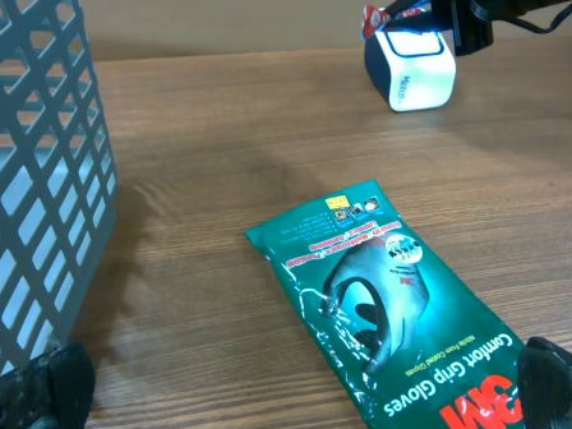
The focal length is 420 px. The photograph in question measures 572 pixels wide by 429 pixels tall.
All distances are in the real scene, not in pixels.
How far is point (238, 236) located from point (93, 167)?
0.427 feet

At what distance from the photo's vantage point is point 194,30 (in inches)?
23.68

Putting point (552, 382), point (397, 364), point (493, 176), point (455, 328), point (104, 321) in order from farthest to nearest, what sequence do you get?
point (493, 176) > point (104, 321) > point (455, 328) > point (397, 364) > point (552, 382)

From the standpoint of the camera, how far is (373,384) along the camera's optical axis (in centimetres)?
26.6

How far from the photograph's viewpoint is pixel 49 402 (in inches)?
3.15

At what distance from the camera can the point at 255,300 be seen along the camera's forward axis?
330 mm

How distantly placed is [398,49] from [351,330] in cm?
36.1

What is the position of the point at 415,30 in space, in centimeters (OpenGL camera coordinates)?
(12.5, 17.7, -39.1)

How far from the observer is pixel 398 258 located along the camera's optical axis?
0.34 metres

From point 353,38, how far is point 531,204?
0.39 m

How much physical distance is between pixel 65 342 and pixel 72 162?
12.1 centimetres

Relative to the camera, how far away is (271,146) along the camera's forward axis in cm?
46.9

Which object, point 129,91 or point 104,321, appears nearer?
point 104,321

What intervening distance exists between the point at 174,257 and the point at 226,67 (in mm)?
341

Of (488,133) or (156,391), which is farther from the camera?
(488,133)

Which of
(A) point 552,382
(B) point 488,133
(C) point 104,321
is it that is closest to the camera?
(A) point 552,382

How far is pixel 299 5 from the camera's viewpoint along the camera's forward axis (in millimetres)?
597

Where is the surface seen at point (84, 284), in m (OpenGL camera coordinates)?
(-0.148, -0.052, -0.313)

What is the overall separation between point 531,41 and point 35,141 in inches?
29.94

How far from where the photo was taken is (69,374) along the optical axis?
0.09 m

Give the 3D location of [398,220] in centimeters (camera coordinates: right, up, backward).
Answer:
(10.3, -0.5, -37.4)

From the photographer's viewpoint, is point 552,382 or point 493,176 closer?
point 552,382

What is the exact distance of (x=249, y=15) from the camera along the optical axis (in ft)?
1.96
